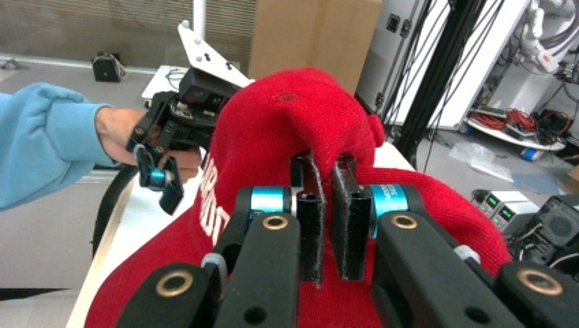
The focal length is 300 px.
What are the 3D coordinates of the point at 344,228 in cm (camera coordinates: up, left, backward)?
(-1.8, -1.5, -8.2)

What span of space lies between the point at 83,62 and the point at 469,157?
3.100m

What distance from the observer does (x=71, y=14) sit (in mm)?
2118

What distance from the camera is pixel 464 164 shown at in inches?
86.28

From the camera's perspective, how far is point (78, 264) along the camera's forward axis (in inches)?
49.85

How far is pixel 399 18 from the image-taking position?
6.747ft

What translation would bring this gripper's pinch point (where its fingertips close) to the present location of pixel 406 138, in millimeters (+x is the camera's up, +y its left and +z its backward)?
(128, -565, -1342)

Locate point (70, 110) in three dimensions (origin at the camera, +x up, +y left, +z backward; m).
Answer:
(0.057, 0.234, -0.315)

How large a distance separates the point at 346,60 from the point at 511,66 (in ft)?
5.631

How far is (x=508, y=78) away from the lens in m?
2.598

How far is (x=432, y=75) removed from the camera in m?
1.247

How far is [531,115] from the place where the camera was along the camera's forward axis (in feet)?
8.653

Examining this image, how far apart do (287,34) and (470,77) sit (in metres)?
1.531

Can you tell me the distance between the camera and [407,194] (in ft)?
0.275

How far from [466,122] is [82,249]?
9.555 ft

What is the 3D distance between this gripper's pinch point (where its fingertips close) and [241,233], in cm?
4.4

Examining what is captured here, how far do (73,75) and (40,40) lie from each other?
0.300m

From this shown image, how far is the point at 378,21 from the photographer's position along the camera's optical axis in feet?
7.481

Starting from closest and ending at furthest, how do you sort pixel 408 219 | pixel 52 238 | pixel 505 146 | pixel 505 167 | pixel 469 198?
pixel 408 219 → pixel 52 238 → pixel 469 198 → pixel 505 167 → pixel 505 146

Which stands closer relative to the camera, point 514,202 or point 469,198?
point 514,202

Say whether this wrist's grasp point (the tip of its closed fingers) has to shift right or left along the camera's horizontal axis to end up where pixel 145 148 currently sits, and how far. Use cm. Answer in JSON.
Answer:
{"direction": "left", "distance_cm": 14.7}

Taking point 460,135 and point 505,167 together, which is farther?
point 460,135

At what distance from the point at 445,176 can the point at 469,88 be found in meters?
0.870

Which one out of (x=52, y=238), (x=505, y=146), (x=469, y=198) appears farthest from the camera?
(x=505, y=146)

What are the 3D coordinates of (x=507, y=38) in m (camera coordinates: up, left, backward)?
(0.923, -1.615, -2.181)

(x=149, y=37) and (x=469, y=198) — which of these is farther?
(x=149, y=37)

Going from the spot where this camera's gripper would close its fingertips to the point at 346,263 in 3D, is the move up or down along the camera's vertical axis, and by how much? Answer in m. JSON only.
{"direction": "down", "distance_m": 0.022}
